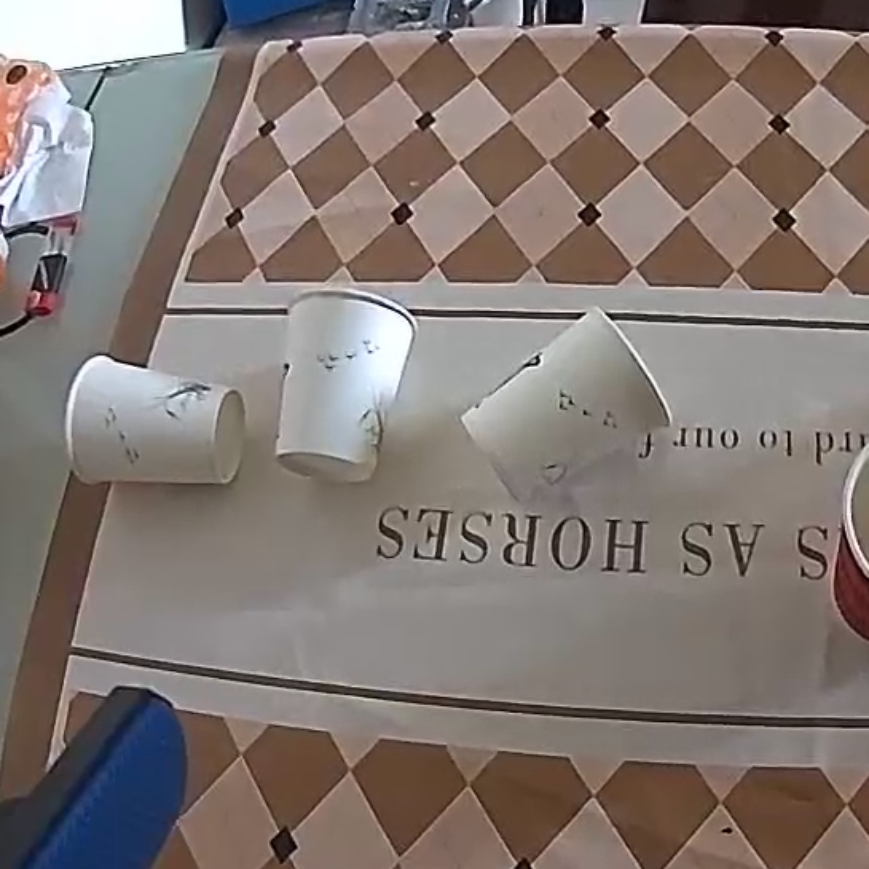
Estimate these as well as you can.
Is the upside-down white cup at (345, 385) too wide for the robot's fingers, which open to 15 cm? Write 1 for yes and 0 for no.

0

Is the tilted white cup at (568, 405) less than 10 cm in width? Write 1 for yes and 0 for no.

1

which way does the tilted white cup at (568, 405) need to move to get to the upside-down white cup at (345, 385)? left or right?

left

Along the horizontal axis of the image, is the checked cloth at (735, 158) left or right of the upside-down white cup at (345, 385)?

right

Compared with the tilted white cup at (568, 405), is the checked cloth at (735, 158) down or up in the picture?

up

Toward the checked cloth at (735, 158), does the upside-down white cup at (345, 385) need to move up or down in the image?

up

